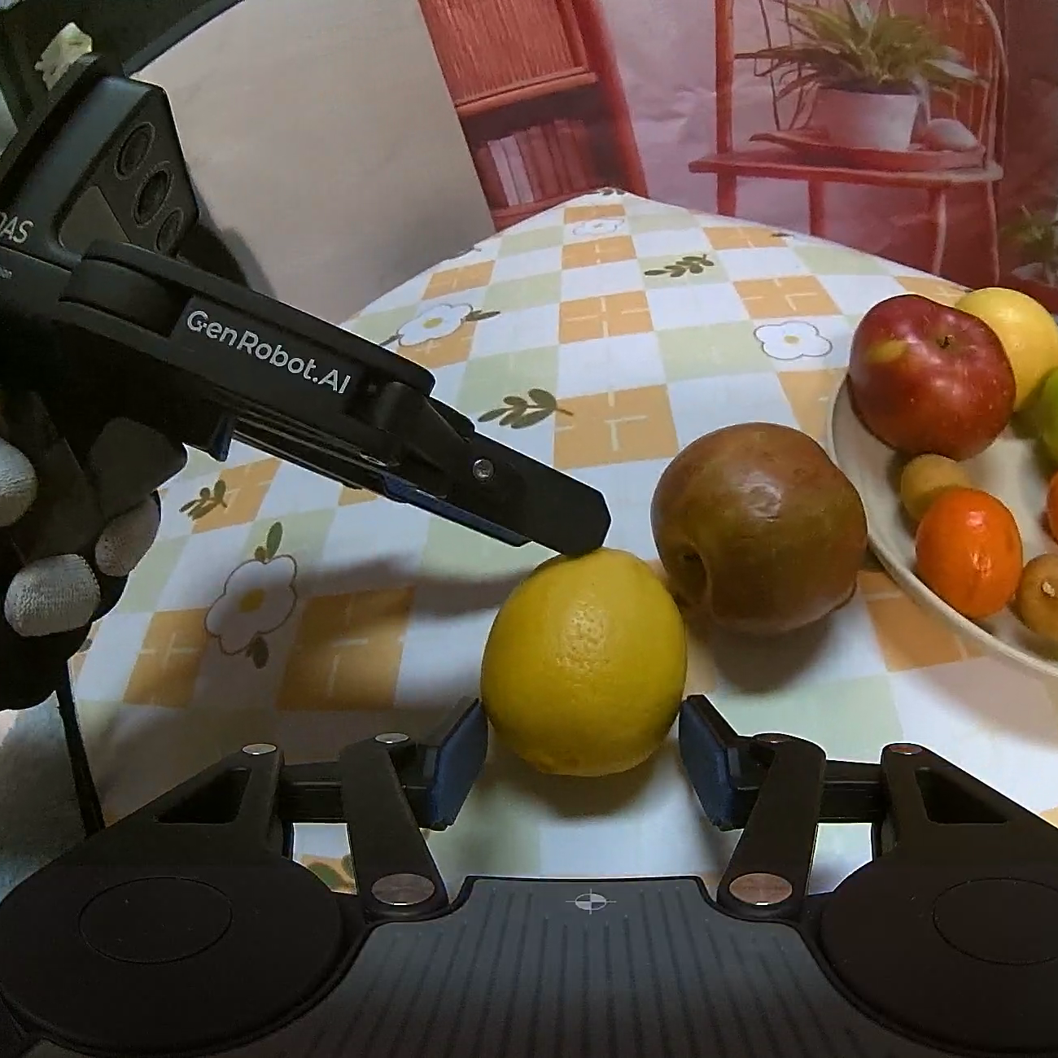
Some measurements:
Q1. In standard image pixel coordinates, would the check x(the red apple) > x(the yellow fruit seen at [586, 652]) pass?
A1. Yes

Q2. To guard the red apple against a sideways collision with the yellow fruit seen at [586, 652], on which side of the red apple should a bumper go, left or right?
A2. Left

